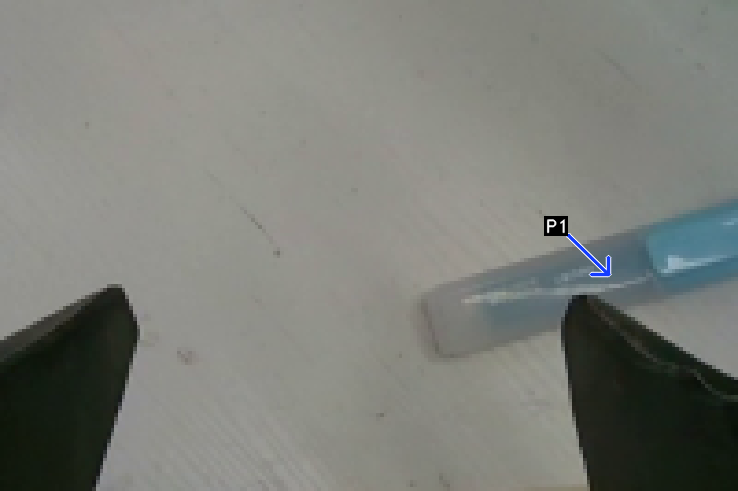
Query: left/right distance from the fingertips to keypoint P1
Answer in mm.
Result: Right 80 millimetres
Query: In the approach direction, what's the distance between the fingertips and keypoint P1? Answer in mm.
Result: 73 millimetres
